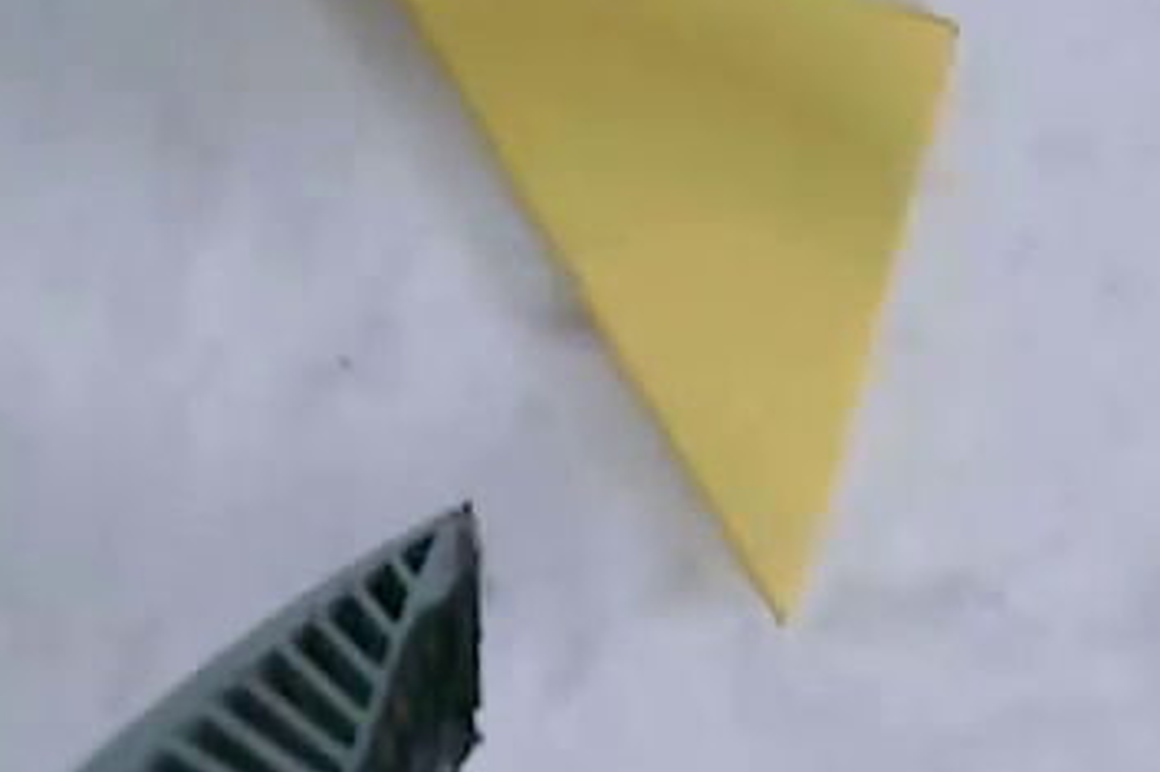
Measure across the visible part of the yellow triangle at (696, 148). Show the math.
Physical size ≈ 4.8 cm
Opposite edges: (545, 242), (920, 11)
Size in pixels = sqrt((920 - 545)^2 + (242 - 11)^2) = 440 px
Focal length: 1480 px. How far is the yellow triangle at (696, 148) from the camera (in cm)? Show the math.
Depth = focal length * physical size / size in pixels = 1480 * 4.8 / 440 = 16.1 cm
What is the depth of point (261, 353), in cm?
16.2
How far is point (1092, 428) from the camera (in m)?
0.171
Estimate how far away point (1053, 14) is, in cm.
16.3
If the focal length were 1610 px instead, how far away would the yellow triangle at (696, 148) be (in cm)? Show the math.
Depth = focal length * physical size / size in pixels = 1610 * 4.8 / 440 = 17.6 cm
